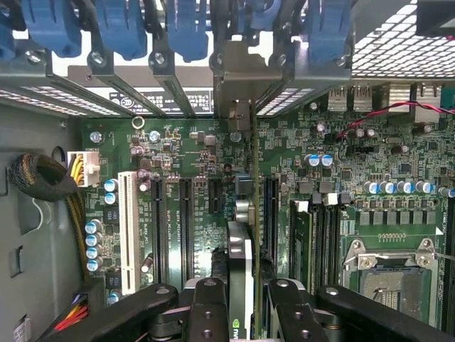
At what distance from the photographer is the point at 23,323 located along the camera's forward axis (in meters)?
0.150

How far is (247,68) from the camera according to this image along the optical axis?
3.78 inches

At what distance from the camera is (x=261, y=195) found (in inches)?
8.10

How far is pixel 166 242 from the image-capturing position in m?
0.207

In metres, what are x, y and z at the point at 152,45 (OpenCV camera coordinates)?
(-0.024, -0.041, 0.089)

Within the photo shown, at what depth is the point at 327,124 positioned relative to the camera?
0.673 feet

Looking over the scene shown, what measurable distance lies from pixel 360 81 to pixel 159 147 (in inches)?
5.53

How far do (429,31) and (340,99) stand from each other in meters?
0.115

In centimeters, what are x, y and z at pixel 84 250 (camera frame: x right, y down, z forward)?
(-10.4, 5.6, 20.3)

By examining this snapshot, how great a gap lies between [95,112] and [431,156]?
24.3 centimetres

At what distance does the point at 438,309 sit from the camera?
0.722 feet

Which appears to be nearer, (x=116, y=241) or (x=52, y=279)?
(x=52, y=279)

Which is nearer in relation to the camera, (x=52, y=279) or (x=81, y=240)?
(x=52, y=279)

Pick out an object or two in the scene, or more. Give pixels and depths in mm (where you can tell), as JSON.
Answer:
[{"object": "motherboard", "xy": [200, 178], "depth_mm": 205}, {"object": "gpu", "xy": [241, 263]}]

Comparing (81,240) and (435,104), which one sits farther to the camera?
(81,240)

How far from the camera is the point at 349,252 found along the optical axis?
0.697 ft

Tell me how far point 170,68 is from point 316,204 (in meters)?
0.140

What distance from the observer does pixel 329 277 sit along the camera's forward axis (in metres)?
0.212
